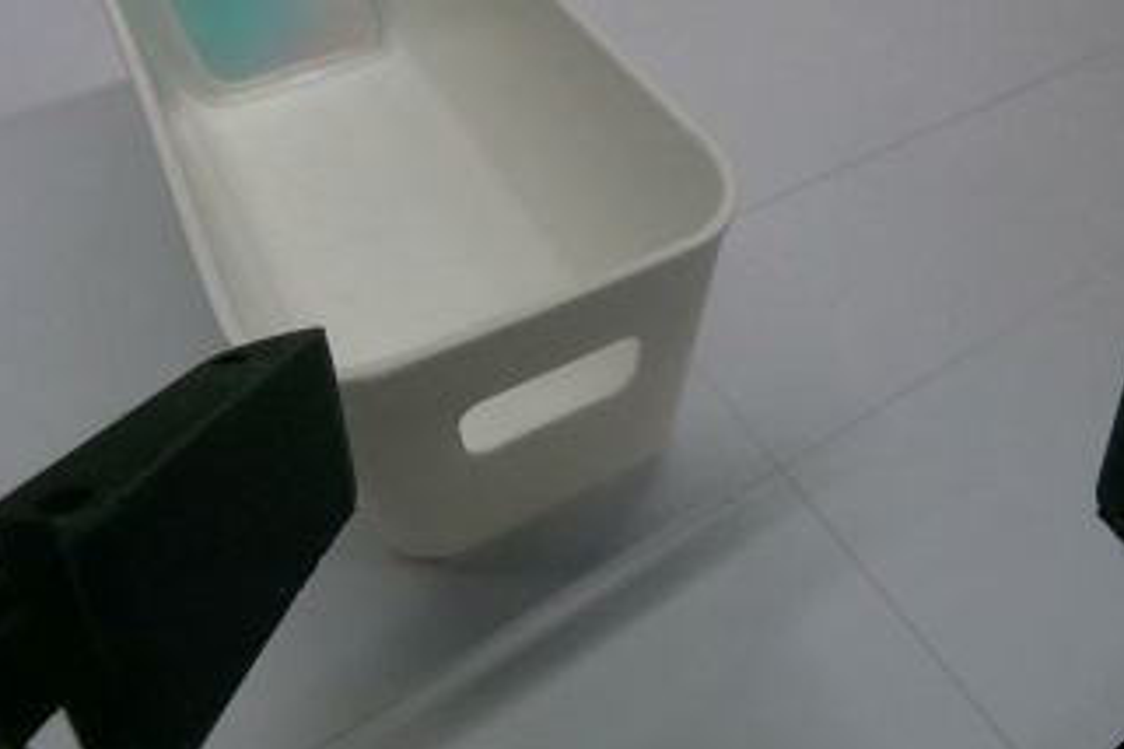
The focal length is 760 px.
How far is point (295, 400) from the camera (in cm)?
8.0
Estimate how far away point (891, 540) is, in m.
0.215
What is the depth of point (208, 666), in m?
0.066
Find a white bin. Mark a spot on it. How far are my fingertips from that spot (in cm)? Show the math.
Where the fingertips would meet: pixel (709, 387), depth: about 10.8 cm
White bin: pixel (449, 194), depth: about 27.1 cm
Ahead = object depth - fingertip depth = 27.1 - 10.8 = 16.3 cm
Right of the fingertips: about -8.6 cm
Down from the fingertips: about -7.6 cm
Distance = sqrt(ahead^2 + right^2 + down^2) = sqrt(16.3^2 + (-8.6)^2 + (-7.6)^2) = 19.9 cm
